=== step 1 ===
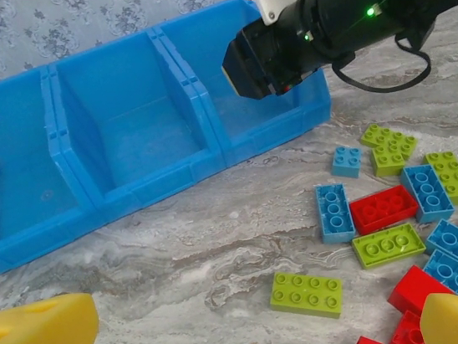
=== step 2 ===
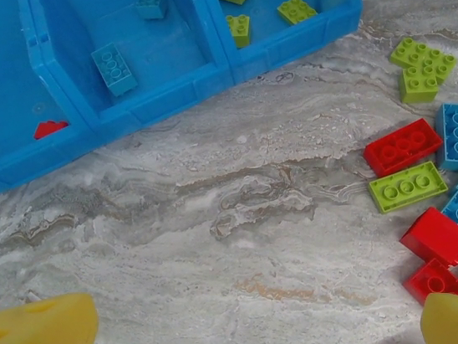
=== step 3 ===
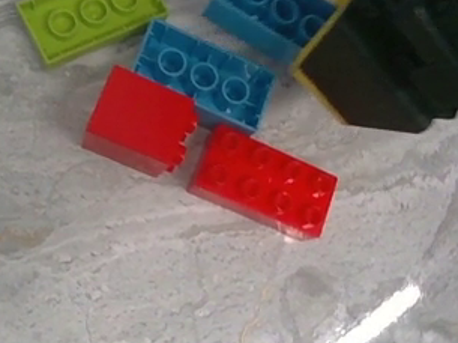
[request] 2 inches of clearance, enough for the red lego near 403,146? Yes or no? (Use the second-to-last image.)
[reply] yes
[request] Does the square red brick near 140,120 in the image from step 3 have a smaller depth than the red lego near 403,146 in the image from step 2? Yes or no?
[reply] yes
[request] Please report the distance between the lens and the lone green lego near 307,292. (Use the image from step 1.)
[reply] 12.0 inches
